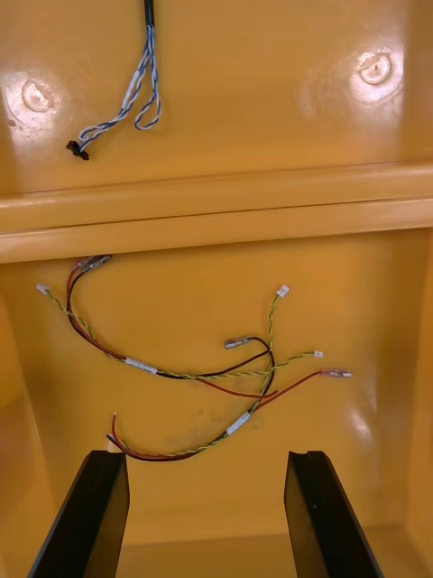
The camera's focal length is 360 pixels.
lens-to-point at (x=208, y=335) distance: 25.9 cm
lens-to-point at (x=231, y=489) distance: 29.7 cm
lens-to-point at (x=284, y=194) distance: 17.3 cm
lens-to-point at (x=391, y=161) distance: 23.0 cm
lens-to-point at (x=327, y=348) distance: 26.4 cm
